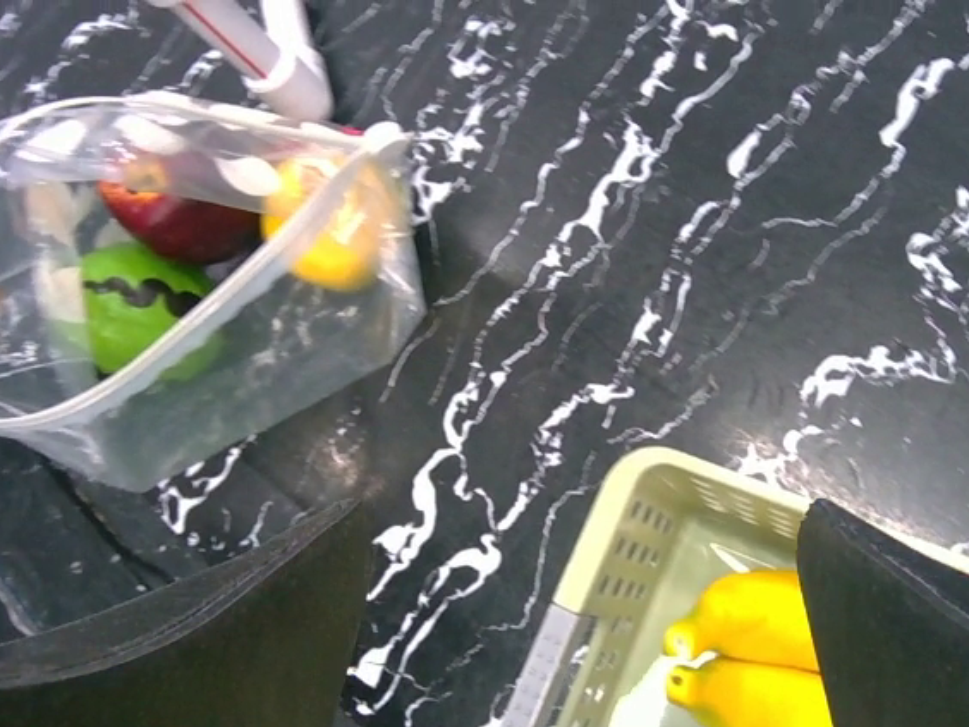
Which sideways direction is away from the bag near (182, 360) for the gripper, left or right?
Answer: right
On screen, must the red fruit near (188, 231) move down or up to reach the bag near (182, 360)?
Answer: down
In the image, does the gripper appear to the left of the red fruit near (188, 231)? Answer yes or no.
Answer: no
